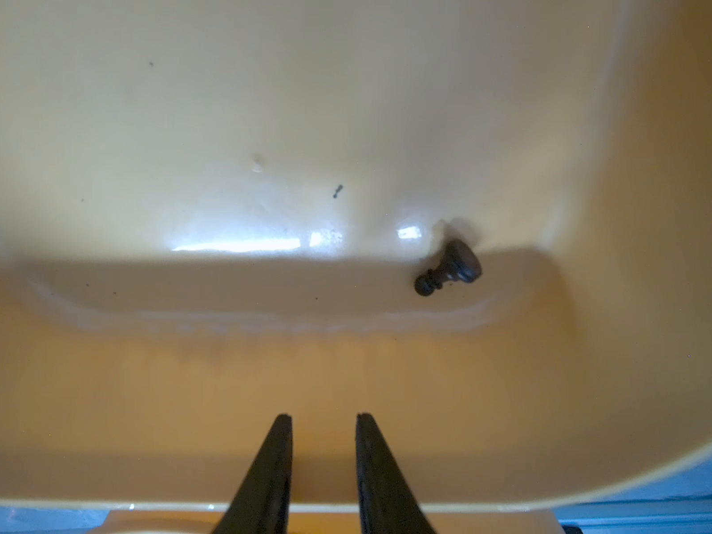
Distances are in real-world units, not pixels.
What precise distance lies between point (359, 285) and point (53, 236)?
0.392ft

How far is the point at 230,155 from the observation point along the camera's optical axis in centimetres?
9.2

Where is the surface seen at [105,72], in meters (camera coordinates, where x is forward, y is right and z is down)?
(0.076, -0.072, -0.052)

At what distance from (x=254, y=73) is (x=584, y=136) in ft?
0.32

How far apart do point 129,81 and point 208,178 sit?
0.03 metres

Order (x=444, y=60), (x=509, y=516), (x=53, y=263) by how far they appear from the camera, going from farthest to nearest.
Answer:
(x=509, y=516), (x=53, y=263), (x=444, y=60)

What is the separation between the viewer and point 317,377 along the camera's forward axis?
4.83 inches

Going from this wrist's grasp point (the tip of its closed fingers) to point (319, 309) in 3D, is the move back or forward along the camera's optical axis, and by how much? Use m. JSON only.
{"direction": "forward", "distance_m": 0.036}

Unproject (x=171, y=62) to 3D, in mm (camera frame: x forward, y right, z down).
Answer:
(77, -52, -54)

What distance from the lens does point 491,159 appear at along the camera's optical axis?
0.10 meters

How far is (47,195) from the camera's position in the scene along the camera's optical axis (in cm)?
9.2

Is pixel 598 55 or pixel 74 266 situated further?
pixel 74 266

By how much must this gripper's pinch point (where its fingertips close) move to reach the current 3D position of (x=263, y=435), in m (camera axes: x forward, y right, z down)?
(0.012, -0.022, 0.009)

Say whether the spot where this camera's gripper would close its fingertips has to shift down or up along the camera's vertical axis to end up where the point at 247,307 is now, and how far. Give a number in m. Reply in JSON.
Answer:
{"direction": "up", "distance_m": 0.031}

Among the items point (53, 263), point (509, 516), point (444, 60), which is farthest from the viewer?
point (509, 516)

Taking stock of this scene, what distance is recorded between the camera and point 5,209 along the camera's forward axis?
9.3cm

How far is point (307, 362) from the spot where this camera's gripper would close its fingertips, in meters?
0.03

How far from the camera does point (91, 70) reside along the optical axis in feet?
0.25

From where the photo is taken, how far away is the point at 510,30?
8.1 centimetres

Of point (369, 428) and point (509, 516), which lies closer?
point (369, 428)

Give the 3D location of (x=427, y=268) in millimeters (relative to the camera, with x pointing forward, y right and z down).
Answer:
(123, 28, 0)

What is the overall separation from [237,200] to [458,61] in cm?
7.8

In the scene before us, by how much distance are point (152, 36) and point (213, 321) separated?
0.10 m

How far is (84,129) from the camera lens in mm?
83

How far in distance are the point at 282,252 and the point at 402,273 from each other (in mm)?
49

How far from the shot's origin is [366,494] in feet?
0.26

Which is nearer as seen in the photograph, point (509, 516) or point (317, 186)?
point (317, 186)
